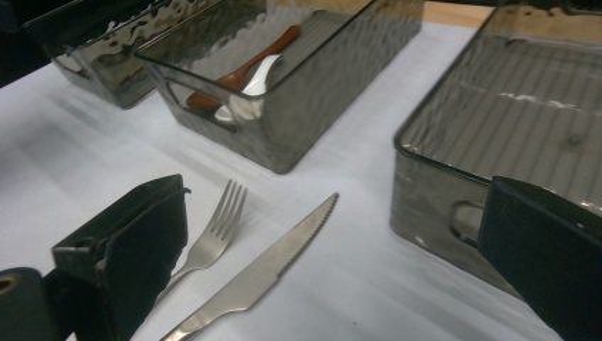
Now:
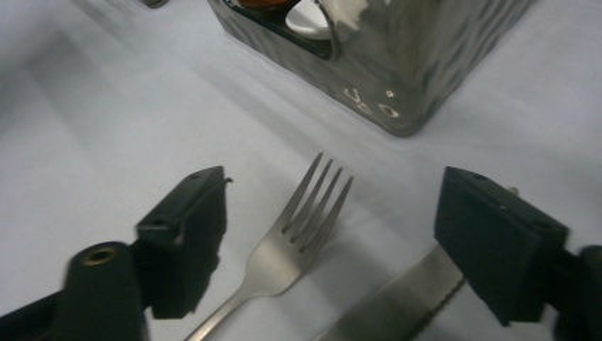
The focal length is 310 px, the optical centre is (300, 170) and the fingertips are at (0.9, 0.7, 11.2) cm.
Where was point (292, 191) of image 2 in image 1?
[215, 208]
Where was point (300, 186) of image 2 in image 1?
[221, 204]
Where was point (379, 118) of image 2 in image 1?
[268, 164]
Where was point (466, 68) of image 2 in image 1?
[313, 136]
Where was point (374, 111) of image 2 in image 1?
[264, 160]
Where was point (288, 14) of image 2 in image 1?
[217, 111]
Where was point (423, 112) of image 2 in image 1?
[290, 159]
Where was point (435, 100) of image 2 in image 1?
[296, 152]
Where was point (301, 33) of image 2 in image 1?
[223, 121]
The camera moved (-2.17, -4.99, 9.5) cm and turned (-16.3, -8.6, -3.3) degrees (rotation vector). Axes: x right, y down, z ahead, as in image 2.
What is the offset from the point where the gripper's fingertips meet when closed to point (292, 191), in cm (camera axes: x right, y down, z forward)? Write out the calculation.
Same point in image 1: (215, 208)
Lens distortion: small
With the camera's turn undone = (215, 208) rotated by (16.3, 8.6, 3.3) degrees = (264, 116)
Parallax in y = 116 - 191 = -75 px
Pixels from centre = 116 - 170 = -54 px
Depth = (focal length · move down - pixels from centre · move ahead) / parallax = (310 · (-4.99) - (-54) · 9.5) / (-75) = (-1546.9 - (-513)) / (-75) = -1033.9 / (-75) = 13.8 cm
Right of the camera = (x - centre x) · depth / focal length = (292 - 300) · 13.8 / 310 = -0.4 cm
Down from the camera = (y - centre y) · depth / focal length = (191 - 170) · 13.8 / 310 = 0.9 cm
From the fingertips = (right, down, depth) - fingertips = (-0.4, 0.9, 13.8) - (0.9, 0.7, 11.2) = (-1.3, 0.2, 2.6) cm
Between the fingers? no
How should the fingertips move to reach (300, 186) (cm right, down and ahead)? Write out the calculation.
Same point in image 1: (221, 204)
Lens distortion: small
With the camera's turn undone = (221, 204) rotated by (16.3, 8.6, 3.3) degrees = (270, 112)
Parallax in y = 112 - 186 = -74 px
Pixels from centre = 112 - 170 = -58 px
Depth = (focal length · move down - pixels from centre · move ahead) / parallax = (310 · (-4.99) - (-58) · 9.5) / (-74) = (-1546.9 - (-551)) / (-74) = -995.9 / (-74) = 13.5 cm
Right of the camera = (x - centre x) · depth / focal length = (300 - 300) · 13.5 / 310 = 0.0 cm
Down from the camera = (y - centre y) · depth / focal length = (186 - 170) · 13.5 / 310 = 0.7 cm
From the fingertips = (right, down, depth) - fingertips = (0.0, 0.7, 13.5) - (0.9, 0.7, 11.2) = (-0.9, 0.0, 2.3) cm
Between the fingers? no
